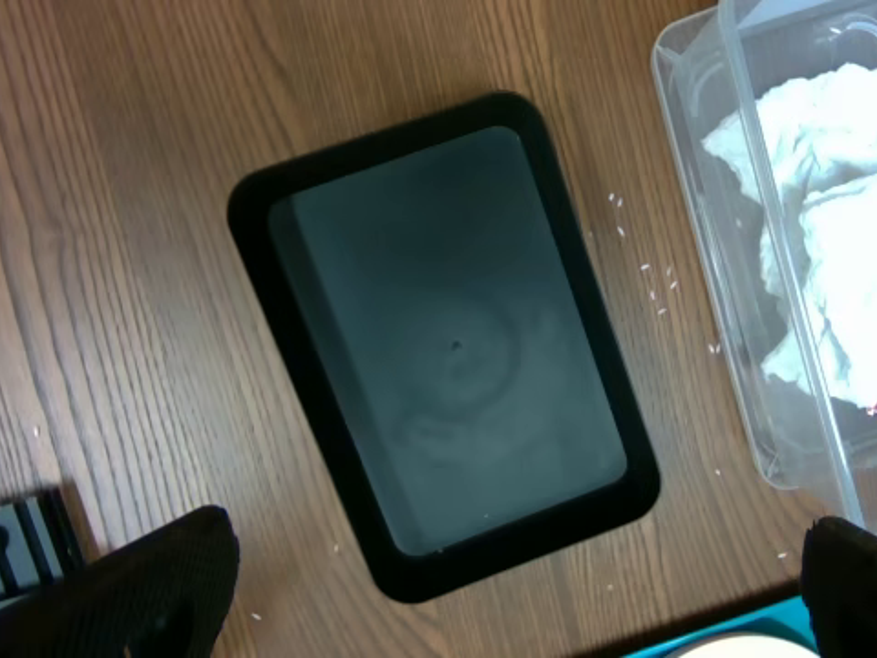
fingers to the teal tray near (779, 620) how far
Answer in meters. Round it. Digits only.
0.42
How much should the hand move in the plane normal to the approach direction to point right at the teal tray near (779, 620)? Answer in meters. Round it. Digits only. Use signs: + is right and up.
(0.19, -0.31)
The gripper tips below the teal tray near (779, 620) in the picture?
no
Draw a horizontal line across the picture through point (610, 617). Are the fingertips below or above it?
above
